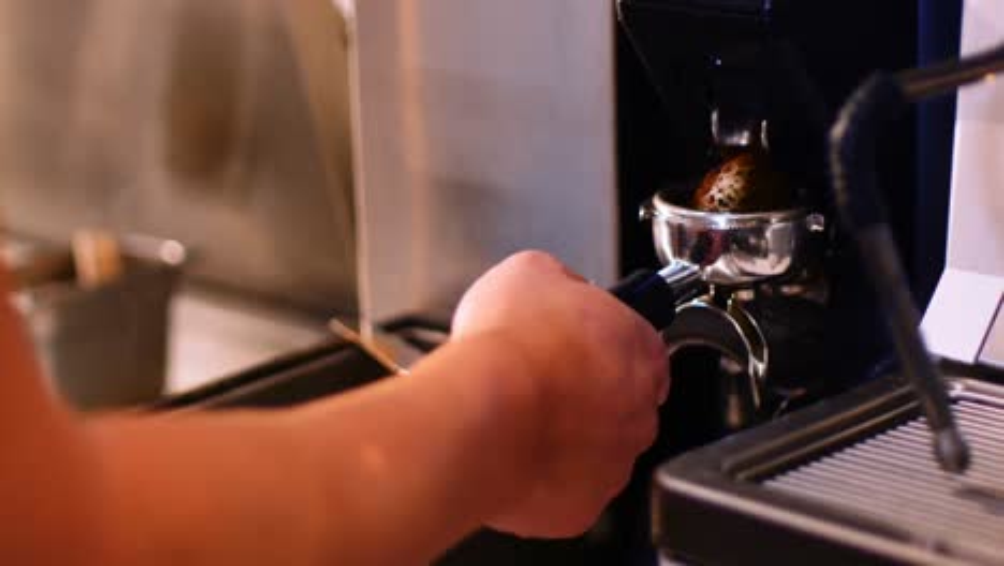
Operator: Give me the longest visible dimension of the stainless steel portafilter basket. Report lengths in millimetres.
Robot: 67 mm
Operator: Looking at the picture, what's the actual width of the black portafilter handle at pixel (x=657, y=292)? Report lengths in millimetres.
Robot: 33 mm
